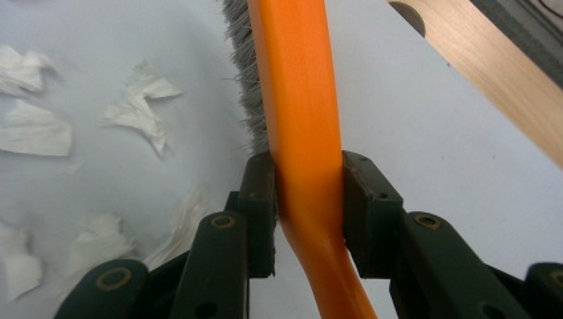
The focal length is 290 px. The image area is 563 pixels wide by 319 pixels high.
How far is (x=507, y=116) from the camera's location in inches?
10.34

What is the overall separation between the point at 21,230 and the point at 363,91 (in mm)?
230

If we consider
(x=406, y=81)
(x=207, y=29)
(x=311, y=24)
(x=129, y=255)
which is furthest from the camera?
(x=406, y=81)

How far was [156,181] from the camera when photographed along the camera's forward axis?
0.175 meters

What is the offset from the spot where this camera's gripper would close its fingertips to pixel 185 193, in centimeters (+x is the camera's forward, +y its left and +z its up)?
(6.5, 6.8, -1.5)

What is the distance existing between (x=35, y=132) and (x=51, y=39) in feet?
0.206

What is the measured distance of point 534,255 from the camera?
0.730 ft

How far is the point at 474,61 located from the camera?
26.6cm

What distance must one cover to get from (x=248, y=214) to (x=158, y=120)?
0.437 feet

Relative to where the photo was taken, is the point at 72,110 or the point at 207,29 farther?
the point at 207,29

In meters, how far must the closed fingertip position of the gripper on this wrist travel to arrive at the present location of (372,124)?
0.122

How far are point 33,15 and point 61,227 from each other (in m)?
0.133

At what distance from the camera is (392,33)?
234 millimetres

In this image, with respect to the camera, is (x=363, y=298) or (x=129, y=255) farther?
(x=129, y=255)

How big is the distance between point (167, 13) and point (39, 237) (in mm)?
158

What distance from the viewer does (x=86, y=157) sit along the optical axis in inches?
6.68

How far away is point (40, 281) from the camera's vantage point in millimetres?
152

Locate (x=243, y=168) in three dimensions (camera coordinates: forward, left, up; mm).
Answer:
(188, 24, -6)

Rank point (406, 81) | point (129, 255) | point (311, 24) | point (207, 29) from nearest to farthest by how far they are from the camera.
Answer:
1. point (311, 24)
2. point (129, 255)
3. point (207, 29)
4. point (406, 81)

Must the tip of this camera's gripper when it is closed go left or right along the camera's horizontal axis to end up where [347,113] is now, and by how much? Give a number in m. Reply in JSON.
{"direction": "right", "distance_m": 0.040}

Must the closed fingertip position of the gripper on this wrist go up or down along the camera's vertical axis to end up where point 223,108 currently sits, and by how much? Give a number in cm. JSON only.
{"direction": "up", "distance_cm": 4.0}

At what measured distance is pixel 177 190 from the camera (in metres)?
0.177

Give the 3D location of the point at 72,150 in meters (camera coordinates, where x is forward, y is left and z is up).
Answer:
(0.168, 0.123, 0.005)

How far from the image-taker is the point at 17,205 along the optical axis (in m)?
0.158

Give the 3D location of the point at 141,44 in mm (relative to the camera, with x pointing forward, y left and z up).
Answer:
(189, 92, 76)

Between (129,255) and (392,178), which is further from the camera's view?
(392,178)

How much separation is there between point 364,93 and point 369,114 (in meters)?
0.017
